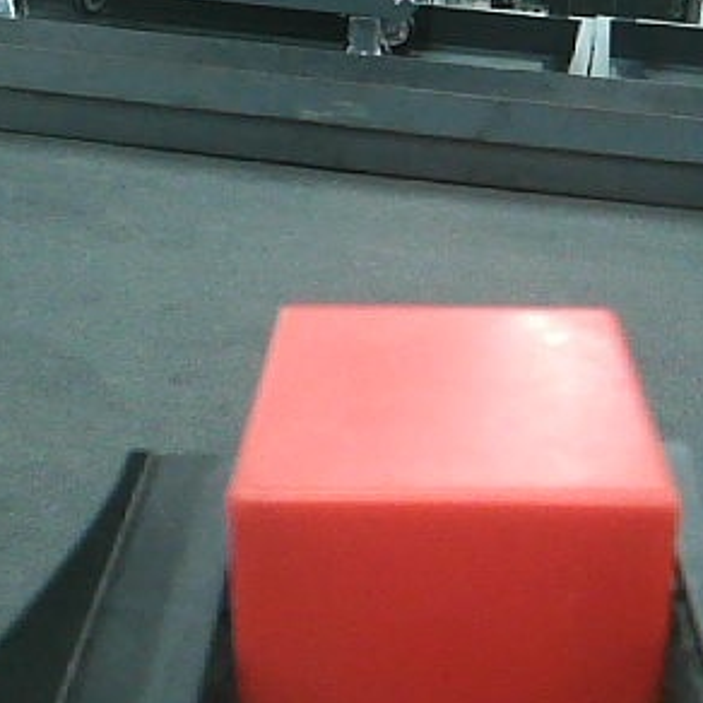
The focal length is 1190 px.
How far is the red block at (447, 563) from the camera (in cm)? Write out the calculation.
Physical size ≈ 3.3 cm
Edge pixels: (232, 563), (672, 563)
Size in pixels = 672 - 232 = 440 px
Distance = focal length * physical size / size in pixels = 1190 * 3.3 / 440 = 8.9 cm
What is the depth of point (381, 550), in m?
0.087
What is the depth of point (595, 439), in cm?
9.3
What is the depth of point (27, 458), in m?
0.559
